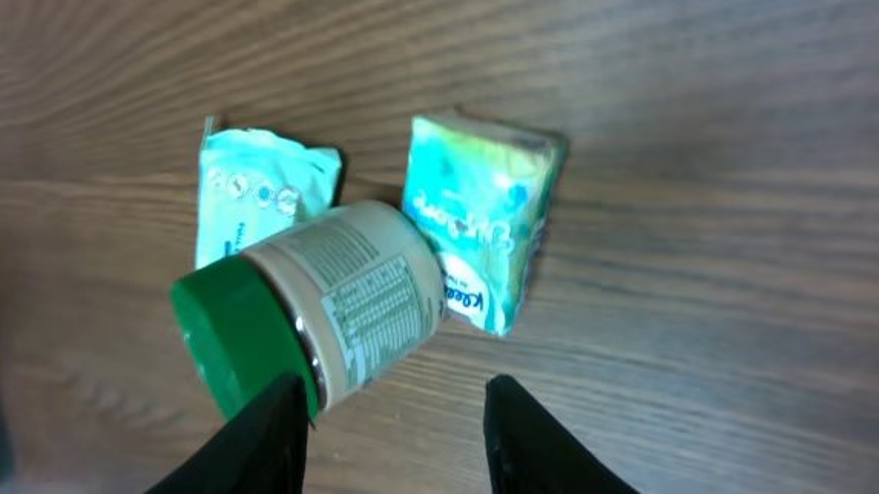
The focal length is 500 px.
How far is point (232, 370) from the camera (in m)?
0.145
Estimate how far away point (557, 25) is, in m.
0.175
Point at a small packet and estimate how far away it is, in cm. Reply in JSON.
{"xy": [485, 166], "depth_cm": 16.8}
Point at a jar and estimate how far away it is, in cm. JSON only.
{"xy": [315, 307], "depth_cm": 15.9}
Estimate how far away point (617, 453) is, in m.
0.203
